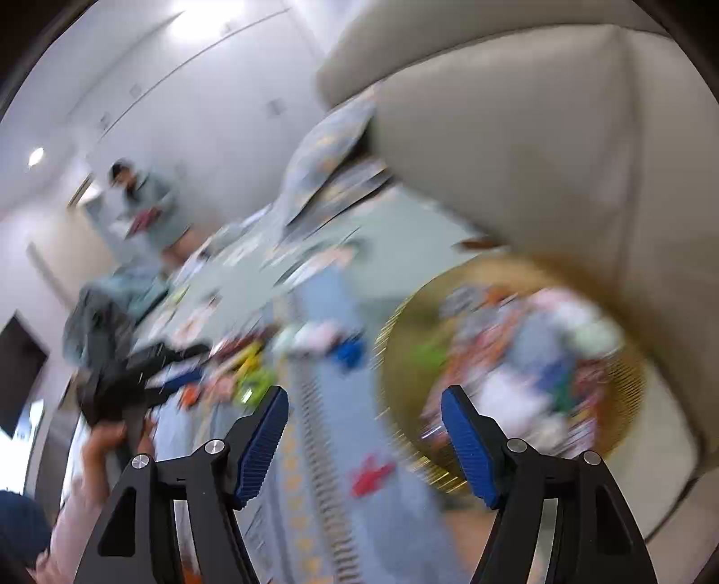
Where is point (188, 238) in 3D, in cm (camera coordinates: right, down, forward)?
(-125.1, -57.2, 165.5)

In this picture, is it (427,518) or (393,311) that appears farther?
(393,311)

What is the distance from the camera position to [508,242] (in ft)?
1.337

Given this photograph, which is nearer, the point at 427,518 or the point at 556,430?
the point at 556,430

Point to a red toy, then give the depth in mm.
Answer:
(371,476), 273 mm

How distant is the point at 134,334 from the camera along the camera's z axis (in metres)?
0.915

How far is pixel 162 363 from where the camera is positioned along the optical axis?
0.727 ft

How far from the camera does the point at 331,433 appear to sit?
33.3 centimetres

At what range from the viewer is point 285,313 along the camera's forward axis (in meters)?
0.567

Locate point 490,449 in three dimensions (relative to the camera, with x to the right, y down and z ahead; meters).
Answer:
(0.040, 0.041, 0.073)

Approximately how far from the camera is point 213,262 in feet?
3.703

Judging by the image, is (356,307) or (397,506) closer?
(397,506)

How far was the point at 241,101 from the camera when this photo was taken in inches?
56.49

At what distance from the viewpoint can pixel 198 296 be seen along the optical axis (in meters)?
0.905

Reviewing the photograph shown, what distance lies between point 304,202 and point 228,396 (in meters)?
0.596

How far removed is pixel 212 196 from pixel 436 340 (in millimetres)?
2188

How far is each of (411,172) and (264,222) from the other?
0.821m

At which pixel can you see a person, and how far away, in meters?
(144, 202), 1.347 meters

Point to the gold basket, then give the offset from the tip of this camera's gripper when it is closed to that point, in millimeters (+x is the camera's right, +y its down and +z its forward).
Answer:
(396, 324), offset (38, -29, 191)

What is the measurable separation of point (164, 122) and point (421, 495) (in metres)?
2.534
